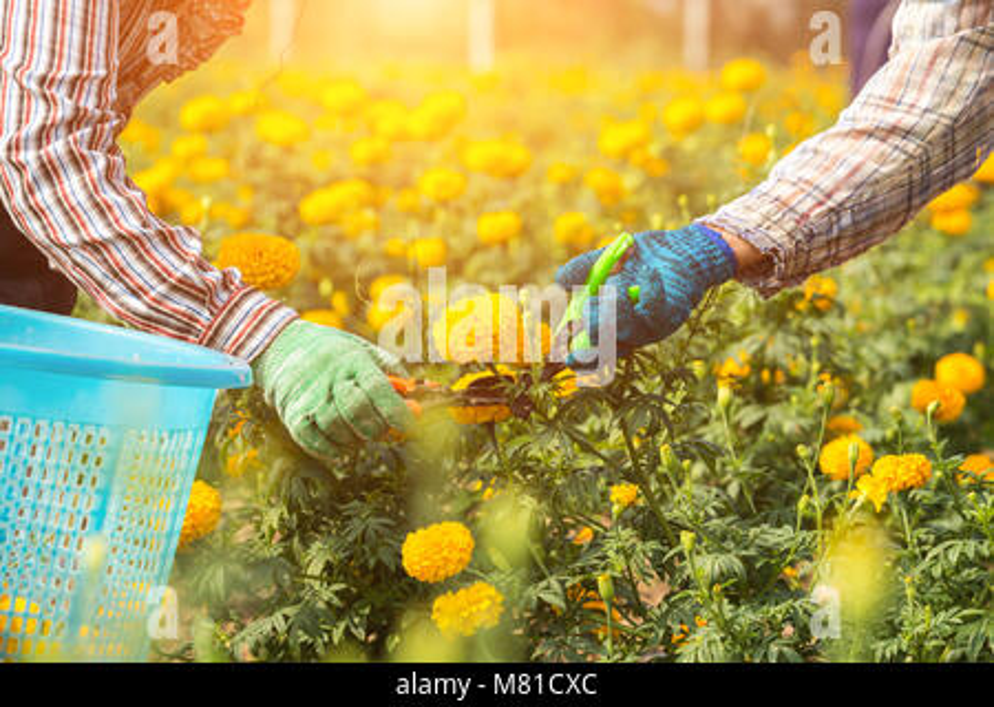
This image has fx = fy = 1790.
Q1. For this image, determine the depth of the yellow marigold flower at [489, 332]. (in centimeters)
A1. 129 cm

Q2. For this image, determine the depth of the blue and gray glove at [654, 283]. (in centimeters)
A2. 129 cm

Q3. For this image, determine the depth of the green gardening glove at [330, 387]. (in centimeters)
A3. 123 cm

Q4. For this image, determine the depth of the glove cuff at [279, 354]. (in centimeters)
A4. 125 cm

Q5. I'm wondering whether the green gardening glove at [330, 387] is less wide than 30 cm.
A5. yes

